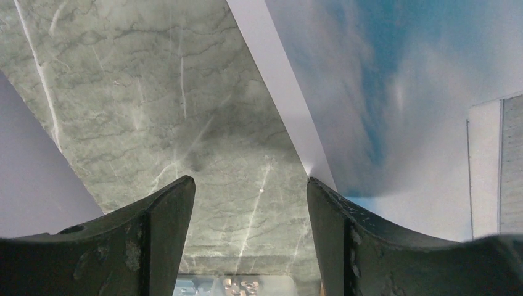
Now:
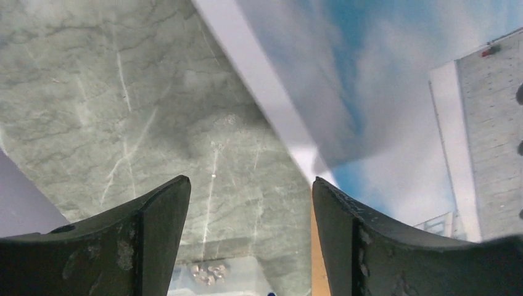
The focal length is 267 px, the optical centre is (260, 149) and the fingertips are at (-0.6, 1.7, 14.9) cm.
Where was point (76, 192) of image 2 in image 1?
[120, 193]
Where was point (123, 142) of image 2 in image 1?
[173, 149]
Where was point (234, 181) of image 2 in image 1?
[282, 198]
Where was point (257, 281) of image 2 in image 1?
out of view
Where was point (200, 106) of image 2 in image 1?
[259, 118]
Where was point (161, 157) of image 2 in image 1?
[209, 167]
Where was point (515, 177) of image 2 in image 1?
out of view
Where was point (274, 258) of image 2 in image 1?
[311, 280]
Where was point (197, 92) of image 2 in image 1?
[258, 103]
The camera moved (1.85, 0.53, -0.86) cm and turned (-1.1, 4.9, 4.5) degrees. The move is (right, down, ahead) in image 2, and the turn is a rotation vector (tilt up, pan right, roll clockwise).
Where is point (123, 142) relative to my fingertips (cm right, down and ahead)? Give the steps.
Match in image 1: (173, 149)
Lens distortion: small
Without the rotation = (173, 149) rotated by (1.1, -4.9, -4.5) degrees = (147, 152)
Shift in x = 147 - 123 = 24 px
Pixels from centre = 147 - 260 = -113 px
Depth = (focal length × move right - pixels from centre × move ahead) / shift = (267 × 1.85 - (-113) × (-0.86)) / 24 = (493.95 - 97.18) / 24 = 396.77 / 24 = 16.5 cm
Right of the camera = (x - centre x) × depth / focal length = (123 - 260) × 16.5 / 267 = -8.5 cm
Down from the camera = (y - centre y) × depth / focal length = (142 - 149) × 16.5 / 267 = -0.4 cm
From the fingertips = (right, down, depth) - fingertips = (-8.5, -0.4, 16.5) - (-0.6, 1.7, 14.9) = (-7.9, -2.1, 1.6) cm
Would the fingertips close on that exact spot? no
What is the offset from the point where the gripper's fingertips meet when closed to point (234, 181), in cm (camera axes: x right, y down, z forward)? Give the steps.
Match in image 1: (282, 198)
Lens distortion: small
Without the rotation = (282, 198) rotated by (1.1, -4.9, -4.5) degrees = (263, 192)
Shift in x = 263 - 234 = 29 px
Pixels from centre = 263 - 260 = 3 px
Depth = (focal length × move right - pixels from centre × move ahead) / shift = (267 × 1.85 - 3 × (-0.86)) / 29 = (493.95 - (-2.58)) / 29 = 496.53 / 29 = 17.1 cm
Right of the camera = (x - centre x) × depth / focal length = (234 - 260) × 17.1 / 267 = -1.7 cm
Down from the camera = (y - centre y) × depth / focal length = (181 - 149) × 17.1 / 267 = 2.0 cm
From the fingertips = (right, down, depth) - fingertips = (-1.7, 2.0, 17.1) - (-0.6, 1.7, 14.9) = (-1.1, 0.3, 2.2) cm
Would the fingertips close on that exact spot? no
